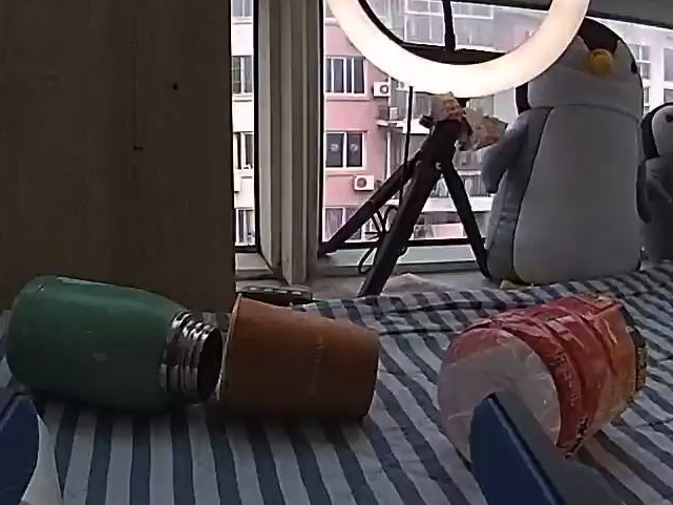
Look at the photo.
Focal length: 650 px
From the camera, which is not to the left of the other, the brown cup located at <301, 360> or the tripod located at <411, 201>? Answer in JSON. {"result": "the tripod"}
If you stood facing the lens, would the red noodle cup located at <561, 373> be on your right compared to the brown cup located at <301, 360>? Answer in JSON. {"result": "no"}
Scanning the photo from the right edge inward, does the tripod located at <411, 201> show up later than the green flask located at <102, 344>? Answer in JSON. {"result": "no"}
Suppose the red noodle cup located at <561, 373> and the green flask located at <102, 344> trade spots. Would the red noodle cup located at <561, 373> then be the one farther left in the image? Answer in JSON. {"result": "yes"}
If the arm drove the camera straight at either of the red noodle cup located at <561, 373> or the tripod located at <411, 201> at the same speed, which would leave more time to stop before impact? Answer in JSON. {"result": "the tripod"}
